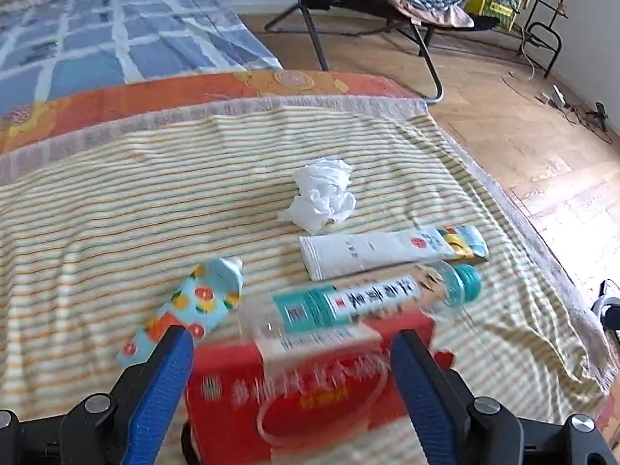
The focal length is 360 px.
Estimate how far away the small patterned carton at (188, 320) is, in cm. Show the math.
True size ≈ 3.5 cm
Edges: (167, 300), (205, 336)
Size in pixels = √((205 - 167)² + (336 - 300)²) = 52 px
Depth = focal length · true size / size in pixels = 360 · 3.5 / 52 = 24.2 cm
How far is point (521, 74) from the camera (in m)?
1.821
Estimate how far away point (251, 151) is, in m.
0.349
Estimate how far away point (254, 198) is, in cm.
31.3
